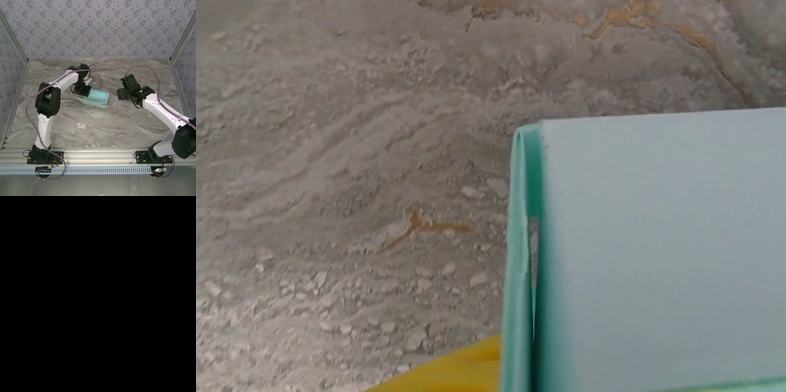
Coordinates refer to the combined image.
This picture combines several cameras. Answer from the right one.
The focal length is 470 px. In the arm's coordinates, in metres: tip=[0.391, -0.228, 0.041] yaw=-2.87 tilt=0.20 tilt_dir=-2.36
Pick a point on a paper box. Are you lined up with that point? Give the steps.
Paper box: pixel (720, 255)
Going straight down, the gripper lands at: (522, 291)
Offset right in the picture: about 0.021 m
Offset up in the picture: about 0.032 m
Picture right, in the arm's axes = (cos(yaw), sin(yaw)) = (cos(-2.87), sin(-2.87)) = (-0.963, -0.268)
Picture up, in the arm's axes = (-sin(yaw), cos(yaw)) = (0.268, -0.963)
Move = offset right * picture right + offset up * picture up = 0.021 * (-0.963, -0.268) + 0.032 * (0.268, -0.963) = (-0.012, -0.036) m
New position = tip + move = (0.391, -0.228) + (-0.012, -0.036) = (0.379, -0.264) m
Distance to move = sqrt((-0.012)^2 + (-0.036)^2) = 0.038 m
Lined up (within 0.02 m)? 0.038 >= 0.02, so no
